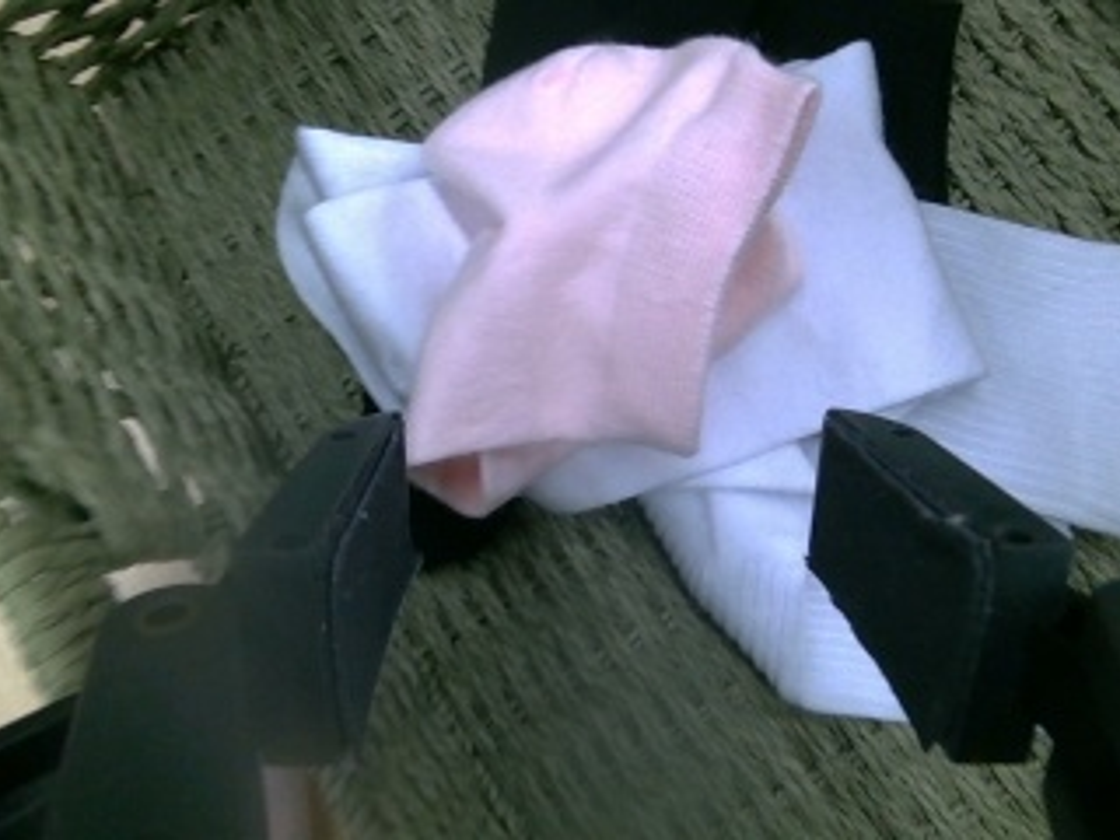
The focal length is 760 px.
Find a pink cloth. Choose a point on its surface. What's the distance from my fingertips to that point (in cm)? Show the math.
Where the fingertips would meet: at (604, 463), depth ~ 11.2 cm
Pink cloth: at (610, 166), depth ~ 13.3 cm
Ahead = object depth - fingertip depth = 13.3 - 11.2 = 2.1 cm
Right of the fingertips ~ 0.3 cm
Down from the fingertips ~ -5.1 cm
Straight-line distance = sqrt(ahead**2 + right**2 + down**2) = sqrt(2.1**2 + 0.3**2 + (-5.1)**2) = 5.5 cm
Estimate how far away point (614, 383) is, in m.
0.136
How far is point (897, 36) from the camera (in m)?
0.191
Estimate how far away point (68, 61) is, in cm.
20.2
